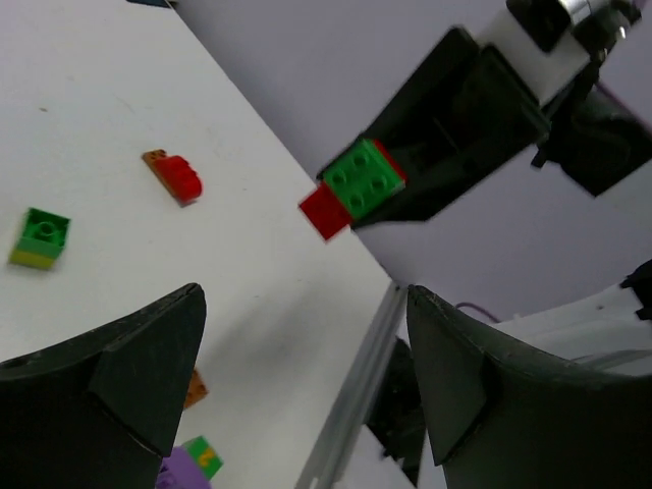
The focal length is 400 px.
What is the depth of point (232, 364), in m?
0.441
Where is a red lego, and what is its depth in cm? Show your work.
Location: (322, 208)
Edge pixels: (311, 194), (339, 230)
Size in the image = √((339 − 311)² + (230 − 194)²) = 46 px
True size ≈ 2.9 cm
Distance = focal length × true size / size in the image = 400 × 2.9 / 46 = 25.2 cm
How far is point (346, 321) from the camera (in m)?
0.634
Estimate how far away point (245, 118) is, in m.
0.720
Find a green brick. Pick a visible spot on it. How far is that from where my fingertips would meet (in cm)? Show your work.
Where the fingertips would meet: pixel (303, 293), depth ≈ 14.9 cm
Green brick: pixel (363, 178), depth ≈ 22.5 cm
Ahead = object depth − fingertip depth = 22.5 − 14.9 = 7.6 cm
Right of the fingertips ≈ 3.0 cm
Down from the fingertips ≈ -5.6 cm
Total distance = √(ahead² + right² + down²) = √(7.6² + 3.0² + (-5.6)²) = 9.9 cm
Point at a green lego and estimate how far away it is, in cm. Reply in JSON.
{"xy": [198, 447], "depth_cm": 34.0}
